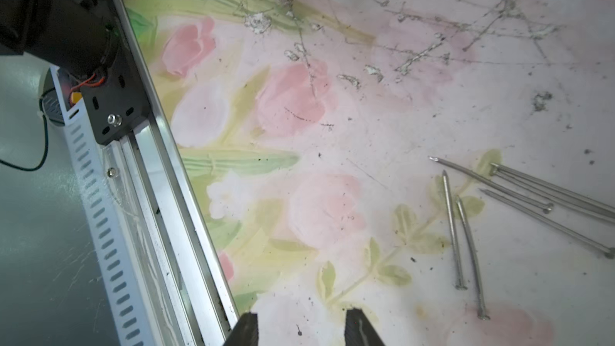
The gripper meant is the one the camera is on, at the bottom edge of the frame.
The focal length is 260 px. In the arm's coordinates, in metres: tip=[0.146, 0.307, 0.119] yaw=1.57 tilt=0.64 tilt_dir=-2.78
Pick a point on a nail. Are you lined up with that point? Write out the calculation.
Nail: at (465, 222)
Spot straight below the gripper: (337, 267)
Offset right in the image ≈ 0.088 m
Offset up in the image ≈ 0.034 m
Image right, in the arm's axes = (cos(yaw), sin(yaw)) = (cos(1.57), sin(1.57)) = (0.001, 1.000)
Image up, in the arm's axes = (-sin(yaw), cos(yaw)) = (-1.000, 0.001)
Move = offset right * image right + offset up * image up = 0.088 * (0.001, 1.000) + 0.034 * (-1.000, 0.001) = (-0.034, 0.088) m
New position = tip + move = (0.146, 0.307) + (-0.034, 0.088) = (0.112, 0.395) m
Distance to move = sqrt((-0.034)^2 + 0.088^2) = 0.094 m
Lined up (within 0.02 m)? 0.094 >= 0.02, so no
